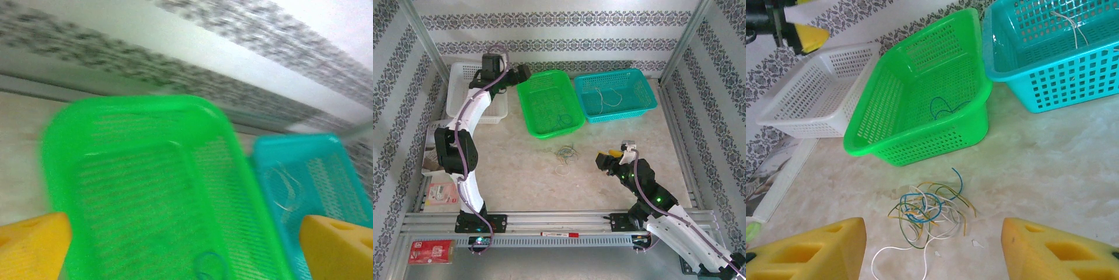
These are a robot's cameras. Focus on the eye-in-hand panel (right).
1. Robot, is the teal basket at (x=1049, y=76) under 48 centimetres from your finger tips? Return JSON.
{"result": true}
